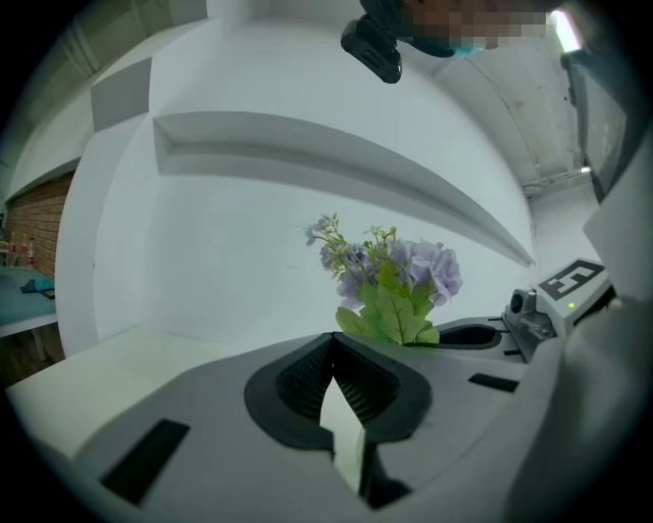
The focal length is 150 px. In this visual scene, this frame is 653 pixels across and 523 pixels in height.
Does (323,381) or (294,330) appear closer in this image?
(323,381)

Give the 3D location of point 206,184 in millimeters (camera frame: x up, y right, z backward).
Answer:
(268, -425, -423)

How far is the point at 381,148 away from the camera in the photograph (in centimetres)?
43.7

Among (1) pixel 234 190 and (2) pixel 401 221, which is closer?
(1) pixel 234 190

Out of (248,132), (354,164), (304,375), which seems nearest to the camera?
(304,375)

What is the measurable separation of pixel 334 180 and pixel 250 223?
0.340 m

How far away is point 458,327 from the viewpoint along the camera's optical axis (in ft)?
0.415

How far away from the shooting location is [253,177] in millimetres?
467

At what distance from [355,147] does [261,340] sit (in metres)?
0.760

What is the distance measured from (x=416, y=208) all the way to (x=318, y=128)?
0.543m

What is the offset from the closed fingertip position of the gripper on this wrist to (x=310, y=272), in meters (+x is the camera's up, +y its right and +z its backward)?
(0.014, -0.069, -0.423)

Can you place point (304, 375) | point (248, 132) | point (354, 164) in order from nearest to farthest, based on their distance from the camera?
1. point (304, 375)
2. point (248, 132)
3. point (354, 164)

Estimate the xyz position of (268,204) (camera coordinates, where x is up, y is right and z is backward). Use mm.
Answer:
(190, -201, -486)

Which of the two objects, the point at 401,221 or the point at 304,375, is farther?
the point at 401,221

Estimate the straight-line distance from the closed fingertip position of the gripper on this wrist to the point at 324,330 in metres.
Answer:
0.492

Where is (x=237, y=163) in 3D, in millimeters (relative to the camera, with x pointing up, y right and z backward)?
(346, -324, -448)

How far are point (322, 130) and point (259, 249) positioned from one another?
43.3 centimetres

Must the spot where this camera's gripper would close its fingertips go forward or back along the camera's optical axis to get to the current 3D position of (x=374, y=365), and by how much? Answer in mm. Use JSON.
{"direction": "back", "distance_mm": 45}

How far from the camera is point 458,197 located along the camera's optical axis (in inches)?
23.58

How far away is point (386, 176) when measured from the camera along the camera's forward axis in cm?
58.4

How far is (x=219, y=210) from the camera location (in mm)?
443

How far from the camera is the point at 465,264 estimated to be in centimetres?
77.8

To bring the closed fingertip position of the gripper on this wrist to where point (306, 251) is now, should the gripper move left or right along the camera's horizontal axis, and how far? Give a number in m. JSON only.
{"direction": "left", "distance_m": 0.083}

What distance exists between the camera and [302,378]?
0.069 meters

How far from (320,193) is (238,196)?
28.9 centimetres

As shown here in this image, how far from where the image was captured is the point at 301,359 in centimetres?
7.1

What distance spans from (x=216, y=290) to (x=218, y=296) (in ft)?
0.074
